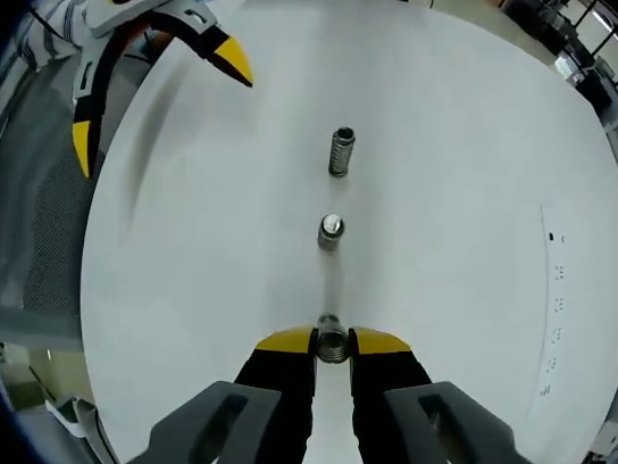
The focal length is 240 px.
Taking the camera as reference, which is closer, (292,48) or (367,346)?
(367,346)

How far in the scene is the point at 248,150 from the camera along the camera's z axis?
0.693 feet

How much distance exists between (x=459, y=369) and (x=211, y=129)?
339mm

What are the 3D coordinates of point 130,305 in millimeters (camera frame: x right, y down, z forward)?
(-180, 74, 183)

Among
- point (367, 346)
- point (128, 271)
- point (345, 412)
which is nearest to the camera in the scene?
point (367, 346)

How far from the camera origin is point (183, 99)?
23.1cm

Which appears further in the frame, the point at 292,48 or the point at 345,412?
the point at 292,48

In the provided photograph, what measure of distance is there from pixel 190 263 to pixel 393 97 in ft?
0.87

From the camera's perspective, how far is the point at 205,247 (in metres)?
0.19

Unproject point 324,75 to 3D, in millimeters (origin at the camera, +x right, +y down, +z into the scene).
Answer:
(14, -177, 231)

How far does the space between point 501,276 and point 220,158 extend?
0.30 m

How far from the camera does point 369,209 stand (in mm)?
197

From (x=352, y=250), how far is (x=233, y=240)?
0.10 m

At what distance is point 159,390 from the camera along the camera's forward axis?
6.49 inches

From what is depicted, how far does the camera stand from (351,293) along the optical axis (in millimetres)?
183

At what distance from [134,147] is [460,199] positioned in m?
0.36

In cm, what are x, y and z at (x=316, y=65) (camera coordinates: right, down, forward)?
(0.5, -19.6, 23.5)

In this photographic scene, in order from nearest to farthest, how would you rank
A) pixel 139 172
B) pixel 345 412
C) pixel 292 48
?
pixel 345 412 < pixel 139 172 < pixel 292 48

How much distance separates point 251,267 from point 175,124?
0.19 meters

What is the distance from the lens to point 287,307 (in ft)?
0.60

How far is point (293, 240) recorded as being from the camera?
19.3cm

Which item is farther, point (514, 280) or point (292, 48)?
point (292, 48)

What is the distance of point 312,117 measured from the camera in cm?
21.8
